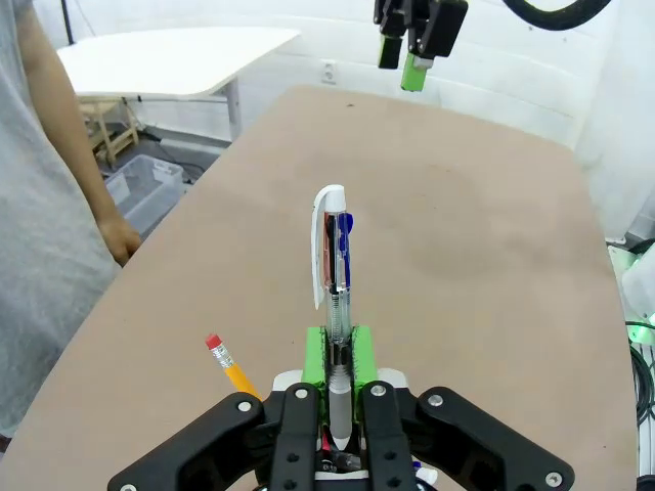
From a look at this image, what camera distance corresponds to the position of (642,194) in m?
1.30

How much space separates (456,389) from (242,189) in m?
0.35

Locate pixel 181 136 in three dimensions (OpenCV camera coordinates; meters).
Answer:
(-0.881, -0.693, 2.058)

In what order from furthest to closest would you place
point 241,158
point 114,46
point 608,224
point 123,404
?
point 608,224
point 114,46
point 241,158
point 123,404

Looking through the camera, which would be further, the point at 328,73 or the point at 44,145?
the point at 328,73

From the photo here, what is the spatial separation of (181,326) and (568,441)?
1.248ft

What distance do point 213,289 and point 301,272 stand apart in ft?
0.30

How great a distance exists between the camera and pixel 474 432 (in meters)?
0.08

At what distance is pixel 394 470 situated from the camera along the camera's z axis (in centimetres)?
7.3

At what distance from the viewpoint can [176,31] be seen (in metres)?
1.10

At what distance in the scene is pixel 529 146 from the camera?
59.1 centimetres

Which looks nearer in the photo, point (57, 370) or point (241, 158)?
point (57, 370)

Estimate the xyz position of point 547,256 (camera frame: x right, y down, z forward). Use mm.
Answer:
(275, 7, 409)

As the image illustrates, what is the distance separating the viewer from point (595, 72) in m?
1.11

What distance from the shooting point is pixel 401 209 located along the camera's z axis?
0.46 metres

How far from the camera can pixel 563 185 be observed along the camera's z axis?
516mm

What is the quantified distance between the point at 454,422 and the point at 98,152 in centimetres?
252.8

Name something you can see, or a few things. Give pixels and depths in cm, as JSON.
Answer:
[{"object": "silvery-white pen", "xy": [335, 297], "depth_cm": 13.0}]
